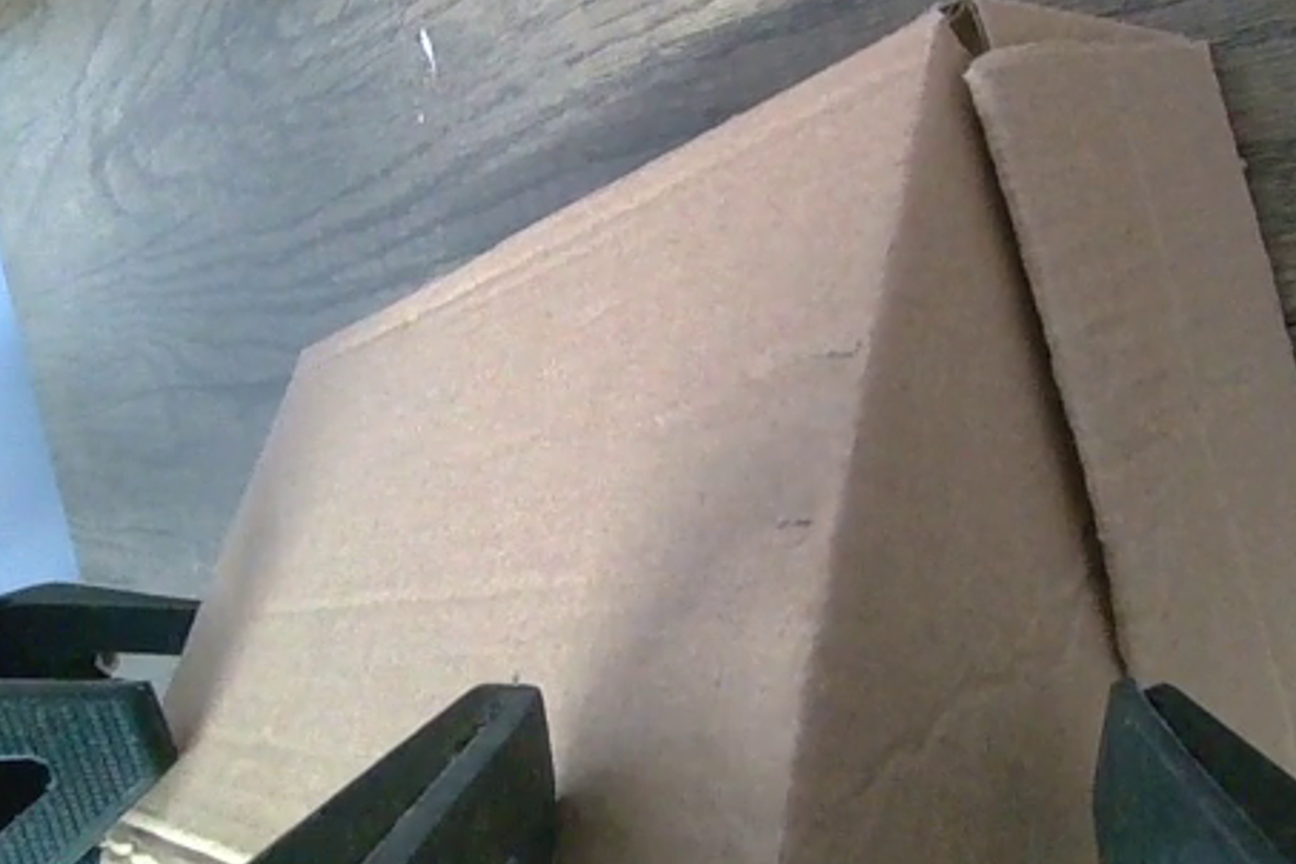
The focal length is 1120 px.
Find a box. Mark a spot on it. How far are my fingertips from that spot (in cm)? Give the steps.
Where the fingertips would meet: at (825, 749), depth ≈ 9.5 cm
Box: at (879, 424), depth ≈ 9.3 cm
Forward = object depth − fingertip depth = 9.3 − 9.5 = -0.2 cm
Right of the fingertips ≈ 0.4 cm
Down from the fingertips ≈ -2.8 cm
Straight-line distance = √(forward² + right² + down²) = √((-0.2)² + 0.4² + (-2.8)²) = 2.8 cm
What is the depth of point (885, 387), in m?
0.095
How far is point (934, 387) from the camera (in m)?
0.098
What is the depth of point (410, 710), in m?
0.126
